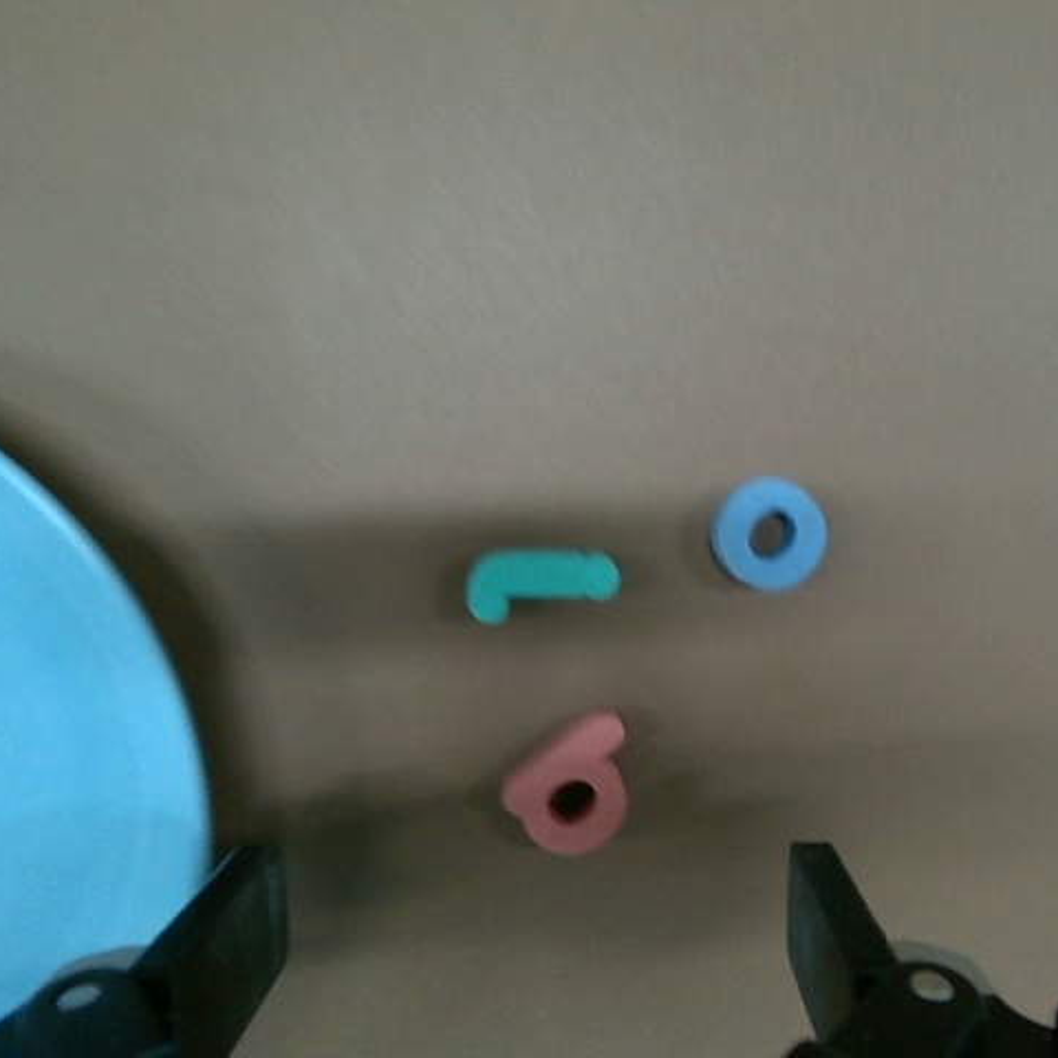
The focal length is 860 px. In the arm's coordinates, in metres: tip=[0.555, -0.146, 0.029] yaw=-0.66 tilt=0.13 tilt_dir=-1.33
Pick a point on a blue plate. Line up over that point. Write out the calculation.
Blue plate: pixel (45, 803)
Going straight down, the gripper lands at: (534, 788)
Offset right in the image: about -0.106 m
Offset up in the image: about 0.004 m
Image right, in the arm's axes = (cos(yaw), sin(yaw)) = (cos(-0.66), sin(-0.66)) = (0.790, -0.613)
Image up, in the arm's axes = (-sin(yaw), cos(yaw)) = (0.613, 0.790)
Move = offset right * image right + offset up * image up = -0.106 * (0.790, -0.613) + 0.004 * (0.613, 0.790) = (-0.081, 0.068) m
Target = tip + move = (0.555, -0.146) + (-0.081, 0.068) = (0.474, -0.078) m
Distance to move = sqrt((-0.081)^2 + 0.068^2) = 0.106 m
Lined up already (within 0.02 m)? 0.106 >= 0.02, so no
